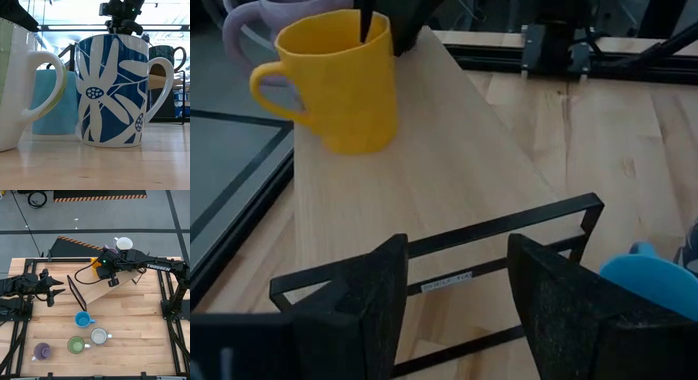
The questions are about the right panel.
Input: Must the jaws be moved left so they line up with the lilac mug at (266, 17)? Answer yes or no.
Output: Yes
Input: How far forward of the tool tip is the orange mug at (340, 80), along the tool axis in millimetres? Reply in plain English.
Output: Depth-wise, along the approach, the orange mug at (340, 80) lies in front of the fingers by 161 mm.
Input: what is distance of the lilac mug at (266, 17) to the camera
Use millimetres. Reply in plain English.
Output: From the lens, the lilac mug at (266, 17) is about 300 mm away.
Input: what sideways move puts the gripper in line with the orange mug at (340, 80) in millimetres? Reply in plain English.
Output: For the fingers to line up with the orange mug at (340, 80), the hand should shift 76 mm left.
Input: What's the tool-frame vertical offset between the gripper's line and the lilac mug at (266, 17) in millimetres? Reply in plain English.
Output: In the wrist camera image, the vertical offset of the lilac mug at (266, 17) from the gripper's pointing line is 99 mm up.
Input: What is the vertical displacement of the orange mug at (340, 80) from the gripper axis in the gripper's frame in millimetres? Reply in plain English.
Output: Relative to where the jaws point in the wrist view, the orange mug at (340, 80) is 48 mm up.
